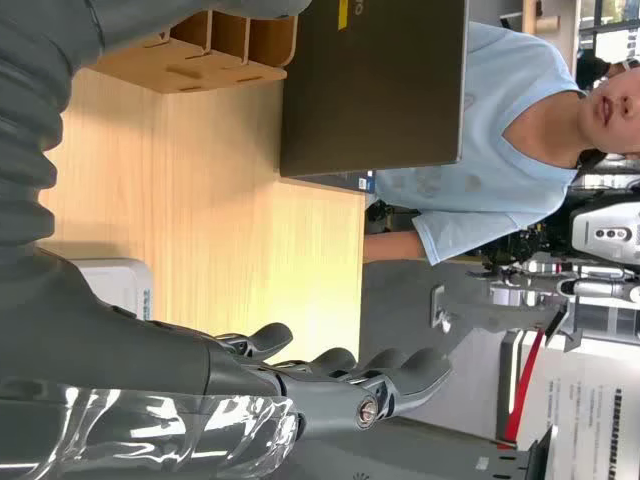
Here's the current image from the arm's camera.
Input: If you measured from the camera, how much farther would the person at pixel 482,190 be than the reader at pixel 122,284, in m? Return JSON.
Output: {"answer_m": 0.561}
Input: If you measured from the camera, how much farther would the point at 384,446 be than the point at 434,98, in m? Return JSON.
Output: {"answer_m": 1.061}
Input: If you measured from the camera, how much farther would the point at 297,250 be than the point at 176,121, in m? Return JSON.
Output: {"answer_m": 0.164}
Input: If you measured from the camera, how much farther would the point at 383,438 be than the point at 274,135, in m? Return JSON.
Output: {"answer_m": 0.925}
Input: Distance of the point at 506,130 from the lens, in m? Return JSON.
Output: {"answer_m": 0.842}
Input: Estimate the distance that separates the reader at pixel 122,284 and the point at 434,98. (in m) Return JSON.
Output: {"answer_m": 0.277}
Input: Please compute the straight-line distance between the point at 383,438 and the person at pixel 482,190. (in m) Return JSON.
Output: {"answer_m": 0.958}
